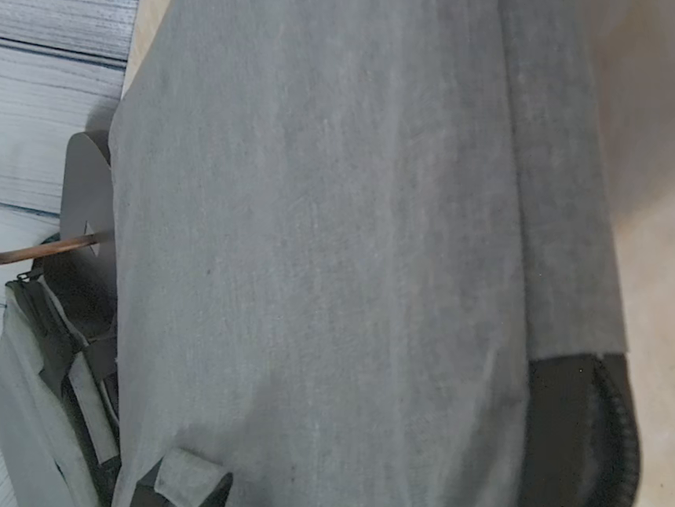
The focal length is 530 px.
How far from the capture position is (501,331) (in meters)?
0.08

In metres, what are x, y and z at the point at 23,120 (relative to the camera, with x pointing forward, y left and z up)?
(0.515, 0.245, 0.102)

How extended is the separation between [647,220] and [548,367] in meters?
0.10

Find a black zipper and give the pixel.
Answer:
(623, 457)

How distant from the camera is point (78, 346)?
572 mm

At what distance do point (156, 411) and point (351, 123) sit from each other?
0.676 ft

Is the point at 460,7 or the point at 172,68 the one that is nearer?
the point at 460,7

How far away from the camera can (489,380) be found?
0.08 metres

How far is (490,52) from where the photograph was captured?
0.265 ft

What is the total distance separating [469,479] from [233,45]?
164 mm

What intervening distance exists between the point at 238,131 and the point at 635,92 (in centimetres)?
13.0

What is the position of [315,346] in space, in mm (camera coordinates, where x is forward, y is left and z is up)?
(143, 4, -22)

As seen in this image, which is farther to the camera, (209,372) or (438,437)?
(209,372)

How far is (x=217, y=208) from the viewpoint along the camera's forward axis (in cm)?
20.9

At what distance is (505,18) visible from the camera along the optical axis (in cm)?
8.1

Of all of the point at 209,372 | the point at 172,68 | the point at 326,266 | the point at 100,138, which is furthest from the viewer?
the point at 100,138

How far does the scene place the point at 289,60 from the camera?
0.15 m

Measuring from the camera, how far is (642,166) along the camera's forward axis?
14.6cm
